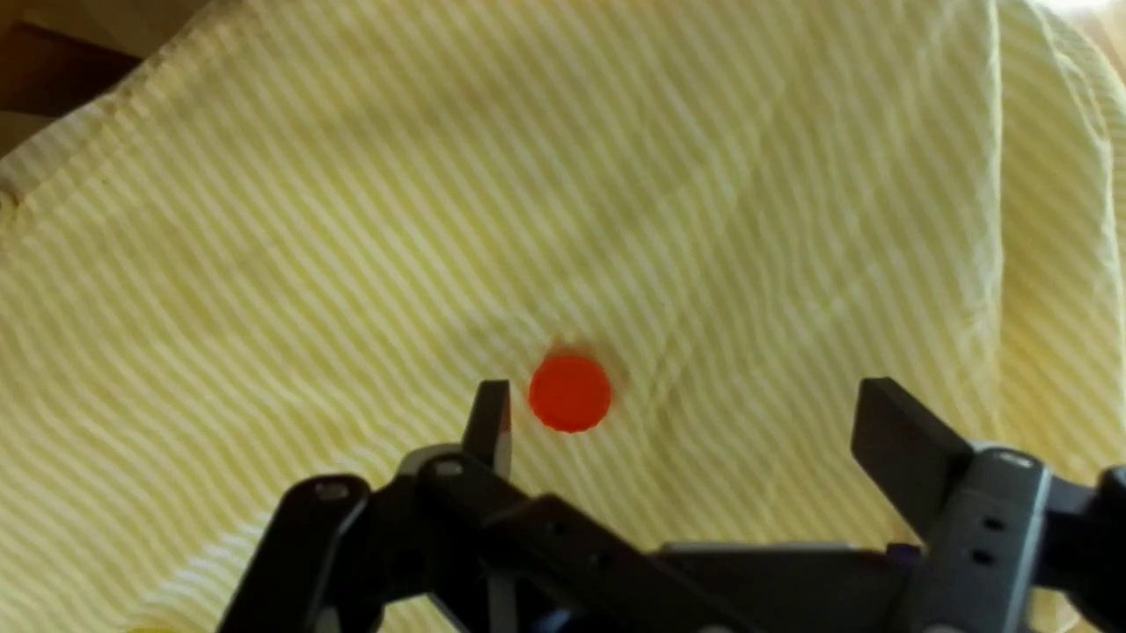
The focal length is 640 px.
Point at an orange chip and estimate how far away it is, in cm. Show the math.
Pixel: (570, 393)
Endpoints: (540, 362), (600, 422)
Size in pixels = sqrt((600 - 540)^2 + (422 - 362)^2) = 85 px
True size ≈ 3.4 cm
Distance = focal length * true size / size in pixels = 640 * 3.4 / 85 = 25.6 cm
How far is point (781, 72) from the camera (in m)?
0.222
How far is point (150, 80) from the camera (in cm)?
22.3
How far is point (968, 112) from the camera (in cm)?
21.5
